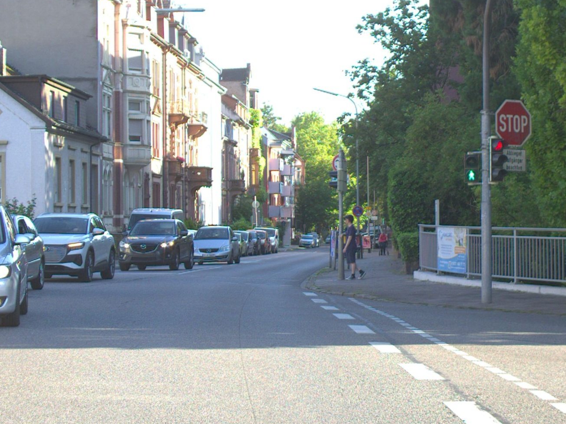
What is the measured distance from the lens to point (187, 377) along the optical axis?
12.8 meters

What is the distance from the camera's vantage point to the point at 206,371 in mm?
13355

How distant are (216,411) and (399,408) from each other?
1.37 meters

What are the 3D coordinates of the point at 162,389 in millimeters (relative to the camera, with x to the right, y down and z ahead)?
(-979, 1431, 12033)

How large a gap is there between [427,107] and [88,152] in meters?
20.1

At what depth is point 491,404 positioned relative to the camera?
11215 millimetres

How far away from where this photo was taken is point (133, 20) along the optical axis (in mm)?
78939

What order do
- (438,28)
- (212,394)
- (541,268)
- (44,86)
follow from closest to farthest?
(212,394) → (541,268) → (438,28) → (44,86)

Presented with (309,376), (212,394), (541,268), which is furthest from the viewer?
(541,268)

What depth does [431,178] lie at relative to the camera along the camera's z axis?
43855 millimetres

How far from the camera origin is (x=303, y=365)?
14.1 metres

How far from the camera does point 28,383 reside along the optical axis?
40.3ft

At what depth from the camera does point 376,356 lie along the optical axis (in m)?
15.0

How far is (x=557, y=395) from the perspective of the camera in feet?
38.2

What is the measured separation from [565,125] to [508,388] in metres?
17.2

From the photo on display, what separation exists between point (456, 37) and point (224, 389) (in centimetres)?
4513

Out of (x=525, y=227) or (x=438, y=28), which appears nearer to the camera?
(x=525, y=227)

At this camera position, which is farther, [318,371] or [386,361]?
[386,361]

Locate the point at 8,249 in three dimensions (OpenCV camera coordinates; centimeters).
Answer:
(-341, 46, 1836)

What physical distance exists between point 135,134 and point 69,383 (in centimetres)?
6782

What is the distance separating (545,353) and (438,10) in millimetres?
41253

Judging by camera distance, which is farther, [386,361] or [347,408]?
[386,361]

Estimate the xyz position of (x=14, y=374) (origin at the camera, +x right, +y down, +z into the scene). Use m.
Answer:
(-2.38, 1.43, 13.13)
